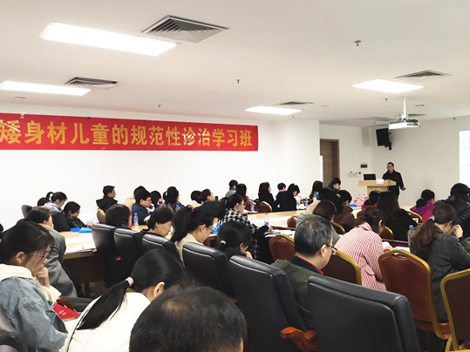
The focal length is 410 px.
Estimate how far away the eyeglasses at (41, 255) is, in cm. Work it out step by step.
Endpoints: (33, 254), (50, 254)
Real size ≈ 8.7 cm
Size in the image = 50 − 33 = 17 px
Distance = focal length × real size ÷ size in the image = 410 × 8.7 ÷ 17 = 209.8 cm
